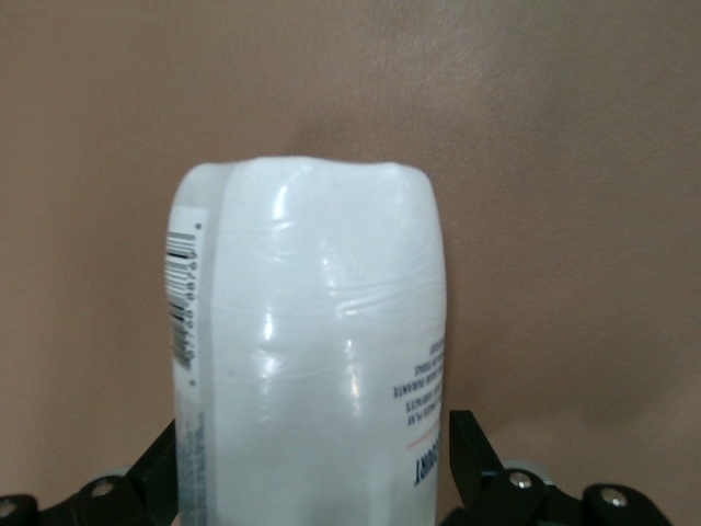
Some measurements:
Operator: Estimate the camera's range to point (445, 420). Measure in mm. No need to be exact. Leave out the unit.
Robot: 160
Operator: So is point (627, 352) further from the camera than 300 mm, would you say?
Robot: no
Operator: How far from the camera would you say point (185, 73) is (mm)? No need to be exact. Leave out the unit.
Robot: 163
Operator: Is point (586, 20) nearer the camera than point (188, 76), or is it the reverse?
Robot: point (586, 20)
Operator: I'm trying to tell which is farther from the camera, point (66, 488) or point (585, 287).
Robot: point (66, 488)
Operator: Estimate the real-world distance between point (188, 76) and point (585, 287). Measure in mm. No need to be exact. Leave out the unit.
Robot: 164
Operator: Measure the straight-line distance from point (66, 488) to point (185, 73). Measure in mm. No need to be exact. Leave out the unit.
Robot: 203
